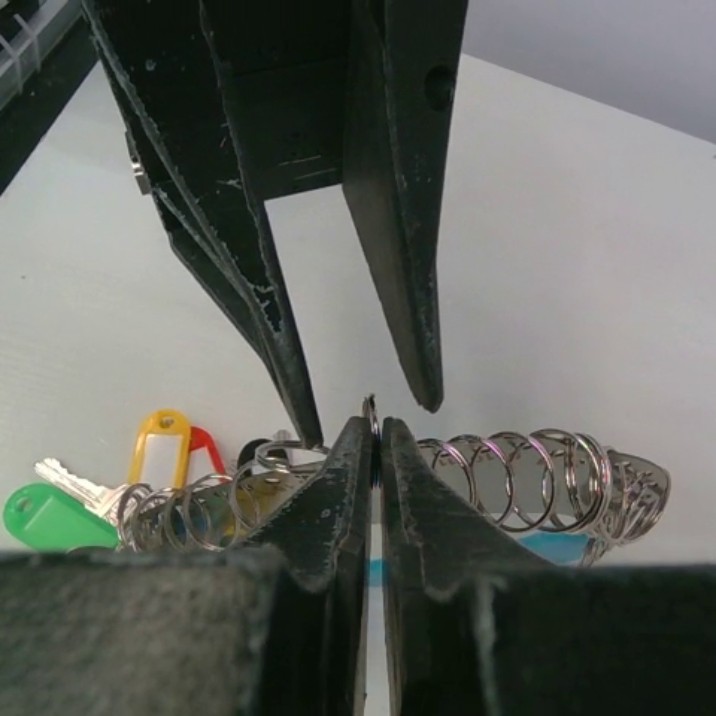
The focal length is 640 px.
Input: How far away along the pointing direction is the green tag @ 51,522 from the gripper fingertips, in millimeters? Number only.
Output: 24
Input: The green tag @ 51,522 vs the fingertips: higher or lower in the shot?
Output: lower
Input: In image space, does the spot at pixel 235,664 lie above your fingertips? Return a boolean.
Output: false
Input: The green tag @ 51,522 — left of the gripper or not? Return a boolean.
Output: true
